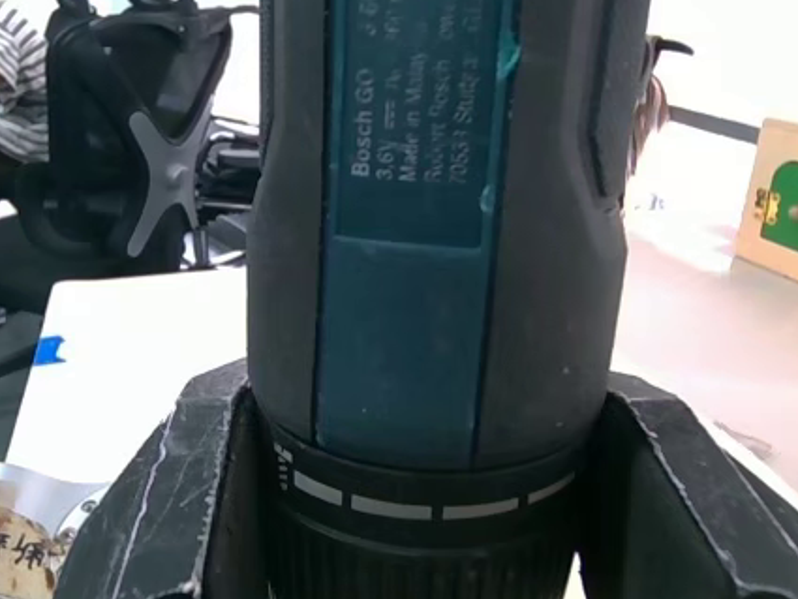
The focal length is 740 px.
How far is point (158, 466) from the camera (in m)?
0.066
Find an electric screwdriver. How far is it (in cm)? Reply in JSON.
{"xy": [455, 2], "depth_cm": 5.8}
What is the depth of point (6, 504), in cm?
22.6
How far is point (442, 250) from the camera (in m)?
0.062
